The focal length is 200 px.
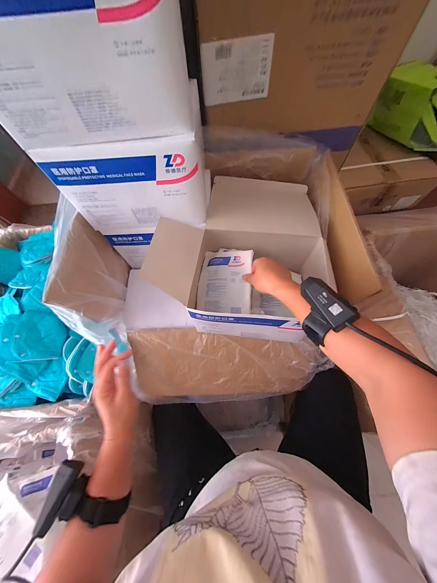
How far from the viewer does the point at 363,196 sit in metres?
0.760

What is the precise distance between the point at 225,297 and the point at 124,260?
1.108 feet

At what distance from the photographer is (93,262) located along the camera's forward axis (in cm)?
46.1

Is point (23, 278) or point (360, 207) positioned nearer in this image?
point (23, 278)

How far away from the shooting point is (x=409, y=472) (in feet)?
0.528

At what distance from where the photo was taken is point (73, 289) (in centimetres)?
41.1

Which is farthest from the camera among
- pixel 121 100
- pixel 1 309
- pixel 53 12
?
pixel 1 309

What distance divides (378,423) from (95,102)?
50.8cm

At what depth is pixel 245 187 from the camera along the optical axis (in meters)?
0.565

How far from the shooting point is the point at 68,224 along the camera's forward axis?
0.417m

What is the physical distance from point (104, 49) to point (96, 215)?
0.865 feet

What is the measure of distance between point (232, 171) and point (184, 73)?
30.2 cm

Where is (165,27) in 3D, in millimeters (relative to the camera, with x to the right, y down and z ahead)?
(-57, -286, 218)

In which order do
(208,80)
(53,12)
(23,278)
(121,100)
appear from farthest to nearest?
(23,278), (208,80), (121,100), (53,12)

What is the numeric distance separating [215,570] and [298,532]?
84mm

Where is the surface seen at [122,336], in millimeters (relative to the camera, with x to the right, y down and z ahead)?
(-235, 111, 493)

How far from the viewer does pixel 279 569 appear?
188 millimetres

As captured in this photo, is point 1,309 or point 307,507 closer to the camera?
point 307,507

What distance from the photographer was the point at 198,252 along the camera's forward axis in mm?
420

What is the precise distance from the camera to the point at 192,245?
0.416 m

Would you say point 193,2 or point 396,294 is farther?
point 396,294

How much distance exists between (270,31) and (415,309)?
0.900m

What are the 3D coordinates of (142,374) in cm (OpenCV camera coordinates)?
(-20.9, 22.9, 55.5)
